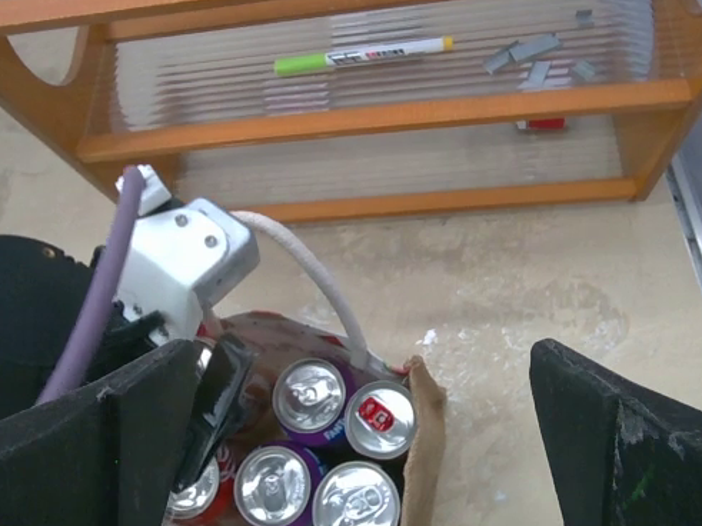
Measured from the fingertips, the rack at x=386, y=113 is 30.7cm away.
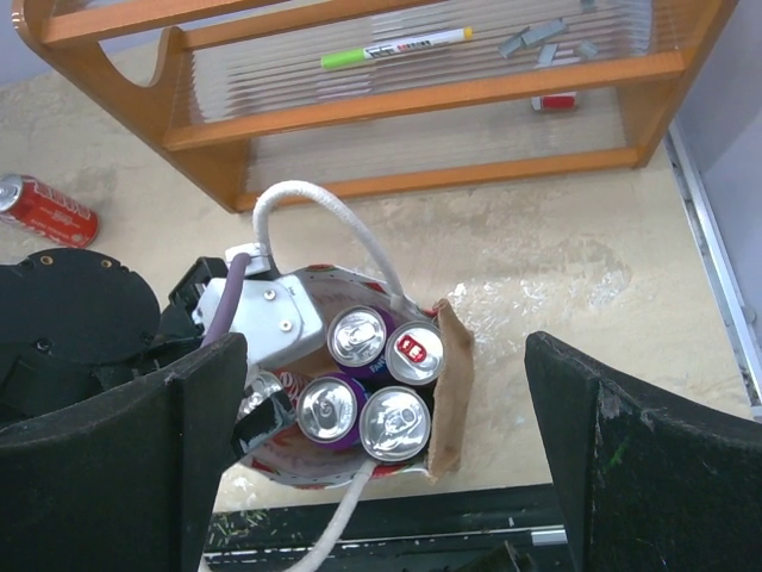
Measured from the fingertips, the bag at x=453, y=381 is 23.7cm away.
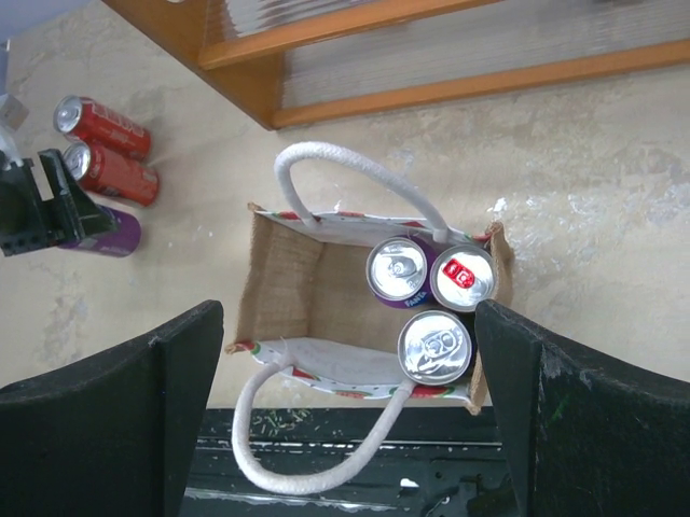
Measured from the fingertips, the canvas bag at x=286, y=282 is 29.1cm away.
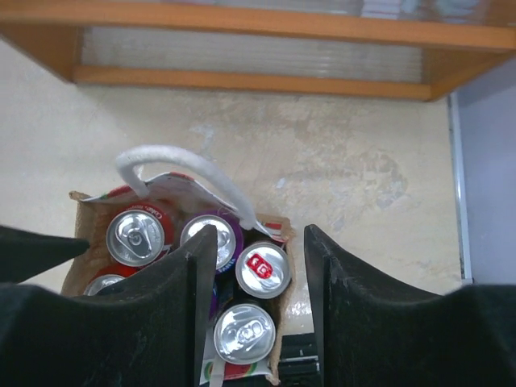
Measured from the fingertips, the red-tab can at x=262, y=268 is 14.9cm away.
